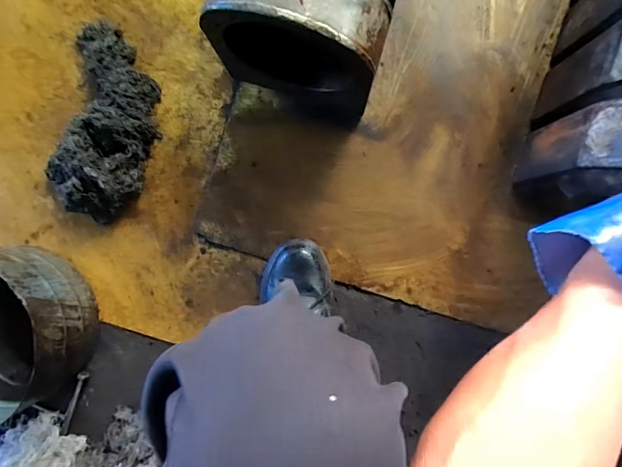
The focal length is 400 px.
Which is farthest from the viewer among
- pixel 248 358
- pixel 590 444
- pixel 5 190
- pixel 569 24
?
pixel 5 190

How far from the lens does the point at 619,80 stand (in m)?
0.45

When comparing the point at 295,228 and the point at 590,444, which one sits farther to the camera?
the point at 295,228

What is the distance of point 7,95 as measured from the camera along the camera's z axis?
689 mm

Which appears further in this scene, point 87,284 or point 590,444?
point 87,284

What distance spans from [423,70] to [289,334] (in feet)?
1.87

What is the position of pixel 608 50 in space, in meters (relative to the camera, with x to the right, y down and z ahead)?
(0.358, -0.219, 0.479)

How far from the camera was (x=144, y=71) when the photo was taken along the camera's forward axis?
26.10 inches

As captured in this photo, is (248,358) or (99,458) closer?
(248,358)

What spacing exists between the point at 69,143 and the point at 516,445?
66.6 cm

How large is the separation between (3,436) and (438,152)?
82.2cm

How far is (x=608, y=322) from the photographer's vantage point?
0.26m

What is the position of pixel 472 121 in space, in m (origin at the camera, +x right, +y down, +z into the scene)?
(0.260, -0.179, 0.639)

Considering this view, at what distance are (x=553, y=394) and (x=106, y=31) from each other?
78.1cm

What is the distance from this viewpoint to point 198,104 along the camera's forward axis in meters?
0.66

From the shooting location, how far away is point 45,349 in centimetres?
53.6

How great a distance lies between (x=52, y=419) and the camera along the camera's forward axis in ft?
2.08

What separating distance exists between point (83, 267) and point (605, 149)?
76.6cm

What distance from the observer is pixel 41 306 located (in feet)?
1.80

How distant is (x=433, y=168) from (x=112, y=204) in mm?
523

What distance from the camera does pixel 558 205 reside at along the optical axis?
619 millimetres

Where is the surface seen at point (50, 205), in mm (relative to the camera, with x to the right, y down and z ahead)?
(-442, -47, 669)

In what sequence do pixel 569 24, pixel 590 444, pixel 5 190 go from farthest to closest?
pixel 5 190 > pixel 569 24 > pixel 590 444
